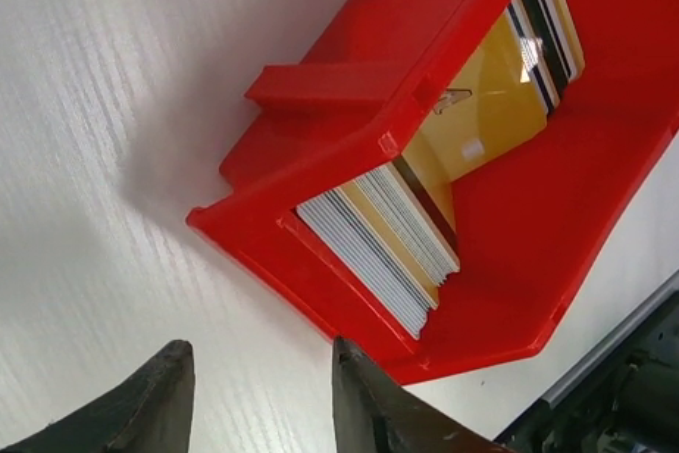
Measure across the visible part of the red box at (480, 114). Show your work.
True span ≈ 12.7 cm
Endpoints: (333, 23), (625, 204)
Apparent span = √((625 − 333)² + (204 − 23)²) = 344 px
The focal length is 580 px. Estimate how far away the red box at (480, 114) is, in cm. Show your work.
Distance from the camera = focal length × true span / apparent span = 580 × 12.7 / 344 = 21.4 cm
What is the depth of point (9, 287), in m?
0.176
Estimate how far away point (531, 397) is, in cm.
37.6
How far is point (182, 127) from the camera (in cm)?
19.3
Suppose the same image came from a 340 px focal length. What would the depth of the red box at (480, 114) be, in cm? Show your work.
Distance from the camera = focal length × true span / apparent span = 340 × 12.7 / 344 = 12.6 cm
